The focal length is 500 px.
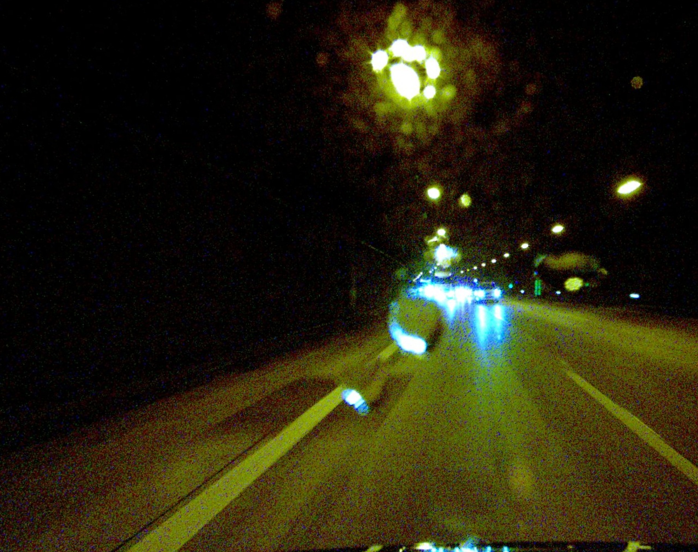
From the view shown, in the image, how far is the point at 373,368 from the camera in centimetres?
1066

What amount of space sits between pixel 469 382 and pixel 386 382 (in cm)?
148

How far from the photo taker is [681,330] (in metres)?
13.9

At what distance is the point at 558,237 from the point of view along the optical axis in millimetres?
32820

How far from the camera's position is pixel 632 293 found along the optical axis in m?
27.3

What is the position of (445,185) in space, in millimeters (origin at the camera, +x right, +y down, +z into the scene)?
(3622, -3418, 18607)

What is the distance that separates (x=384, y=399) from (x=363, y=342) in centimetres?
832

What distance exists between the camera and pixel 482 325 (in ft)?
64.4

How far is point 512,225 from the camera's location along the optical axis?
29.3 meters

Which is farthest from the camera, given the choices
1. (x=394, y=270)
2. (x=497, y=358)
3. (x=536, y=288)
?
(x=536, y=288)

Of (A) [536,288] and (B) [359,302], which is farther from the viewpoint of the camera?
(A) [536,288]

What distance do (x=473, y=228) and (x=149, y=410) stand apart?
25.7m

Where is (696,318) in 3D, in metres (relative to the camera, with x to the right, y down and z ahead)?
(13.64, 1.65, 17.34)

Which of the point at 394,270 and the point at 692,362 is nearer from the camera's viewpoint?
the point at 692,362

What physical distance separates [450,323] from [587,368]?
1332cm

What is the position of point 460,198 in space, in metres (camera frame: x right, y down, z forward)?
(5.27, -3.69, 23.39)

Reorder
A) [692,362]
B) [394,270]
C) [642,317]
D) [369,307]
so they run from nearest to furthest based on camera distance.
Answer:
[692,362], [642,317], [369,307], [394,270]

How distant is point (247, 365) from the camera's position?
11.6 metres

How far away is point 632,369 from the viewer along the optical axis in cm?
830

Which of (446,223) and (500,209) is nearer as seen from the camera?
(500,209)

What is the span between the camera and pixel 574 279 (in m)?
40.9

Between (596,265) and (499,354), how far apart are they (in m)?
28.0

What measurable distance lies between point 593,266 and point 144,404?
115 feet
